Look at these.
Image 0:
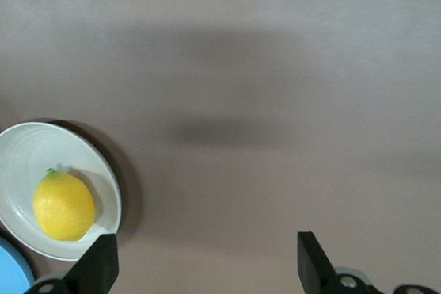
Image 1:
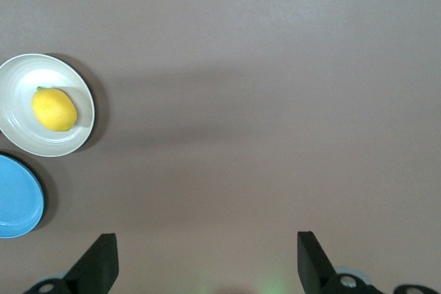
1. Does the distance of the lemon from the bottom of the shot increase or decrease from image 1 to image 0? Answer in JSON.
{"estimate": "decrease"}
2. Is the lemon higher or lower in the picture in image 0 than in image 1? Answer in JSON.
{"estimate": "lower"}
